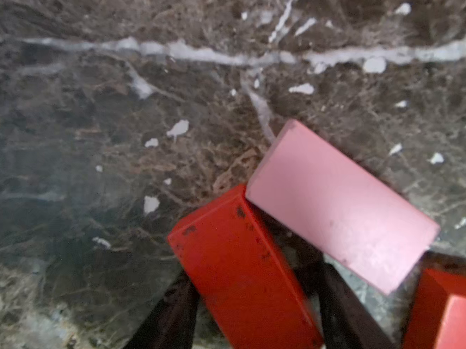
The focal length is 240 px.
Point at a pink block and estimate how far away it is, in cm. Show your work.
Location: (308, 185)
Endpoints: (314, 244), (367, 171)
Apparent size = √((367 - 314)² + (244 - 171)²) = 90 px
Physical size ≈ 2.8 cm
Depth = focal length · physical size / apparent size = 240 · 2.8 / 90 = 7.5 cm
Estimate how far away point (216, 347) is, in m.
0.100
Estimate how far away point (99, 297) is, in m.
0.099
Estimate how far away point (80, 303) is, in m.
0.099
